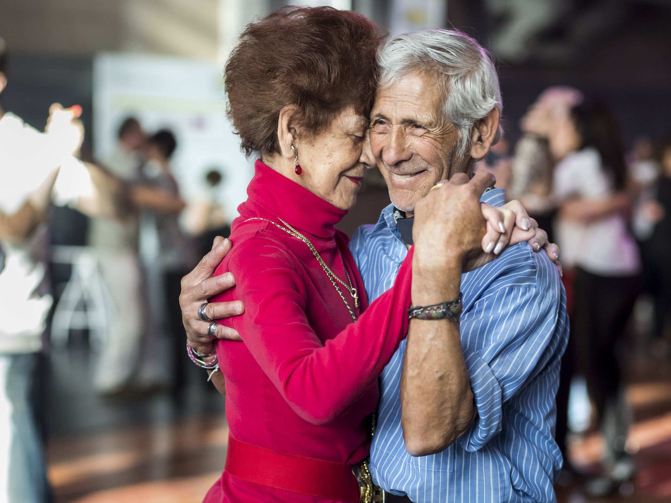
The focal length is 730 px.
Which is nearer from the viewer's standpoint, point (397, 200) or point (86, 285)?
point (397, 200)

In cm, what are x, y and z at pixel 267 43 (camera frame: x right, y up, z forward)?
(-12, 37, 132)

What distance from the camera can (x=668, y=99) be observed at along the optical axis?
40.9ft

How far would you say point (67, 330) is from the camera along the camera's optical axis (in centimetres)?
721

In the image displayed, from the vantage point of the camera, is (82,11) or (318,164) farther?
(82,11)

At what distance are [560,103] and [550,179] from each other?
45 centimetres

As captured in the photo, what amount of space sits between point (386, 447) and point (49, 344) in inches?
71.5

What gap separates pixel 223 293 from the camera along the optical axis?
1.31m

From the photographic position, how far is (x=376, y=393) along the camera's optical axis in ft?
4.45

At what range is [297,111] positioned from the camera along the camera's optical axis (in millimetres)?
1315

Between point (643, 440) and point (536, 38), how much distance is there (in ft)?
25.3

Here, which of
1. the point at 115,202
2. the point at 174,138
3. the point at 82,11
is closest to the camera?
the point at 115,202

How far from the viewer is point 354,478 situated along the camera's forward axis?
136 cm

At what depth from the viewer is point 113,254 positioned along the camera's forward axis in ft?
17.7

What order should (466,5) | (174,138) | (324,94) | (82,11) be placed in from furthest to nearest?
(466,5) → (82,11) → (174,138) → (324,94)

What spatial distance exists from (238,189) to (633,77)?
26.8ft

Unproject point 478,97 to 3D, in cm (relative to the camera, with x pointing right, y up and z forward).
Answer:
(29, 31, 147)

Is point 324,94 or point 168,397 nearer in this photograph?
point 324,94

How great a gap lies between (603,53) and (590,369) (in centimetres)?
917

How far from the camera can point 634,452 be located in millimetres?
4299

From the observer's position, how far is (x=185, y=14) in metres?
6.83

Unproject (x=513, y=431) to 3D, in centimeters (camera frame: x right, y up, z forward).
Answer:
(33, -33, 134)

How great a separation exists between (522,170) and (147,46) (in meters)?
4.14
